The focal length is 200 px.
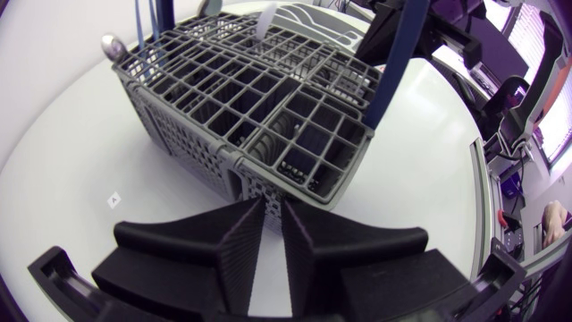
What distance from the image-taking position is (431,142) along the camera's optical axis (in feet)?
1.038

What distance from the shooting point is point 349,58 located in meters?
0.162

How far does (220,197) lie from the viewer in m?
0.202

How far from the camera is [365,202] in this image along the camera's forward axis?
0.224 metres

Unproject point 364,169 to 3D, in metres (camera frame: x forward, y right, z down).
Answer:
(0.253, 0.116, 0.032)

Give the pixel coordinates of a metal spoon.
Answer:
[113,45]

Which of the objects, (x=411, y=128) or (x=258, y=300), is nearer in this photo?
(x=258, y=300)

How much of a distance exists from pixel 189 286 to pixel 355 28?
24.50 inches

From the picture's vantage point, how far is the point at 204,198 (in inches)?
7.88

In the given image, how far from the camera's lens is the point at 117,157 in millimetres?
205

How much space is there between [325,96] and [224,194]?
12.8 centimetres

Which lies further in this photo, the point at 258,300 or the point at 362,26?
the point at 362,26

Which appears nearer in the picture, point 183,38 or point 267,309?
point 267,309

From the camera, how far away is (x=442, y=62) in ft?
2.494

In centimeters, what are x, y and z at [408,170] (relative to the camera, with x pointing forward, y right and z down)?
(26.5, 20.3, 3.8)

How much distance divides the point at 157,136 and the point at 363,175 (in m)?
0.251

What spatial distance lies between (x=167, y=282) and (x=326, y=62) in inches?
6.72

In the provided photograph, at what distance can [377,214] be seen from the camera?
21.6cm
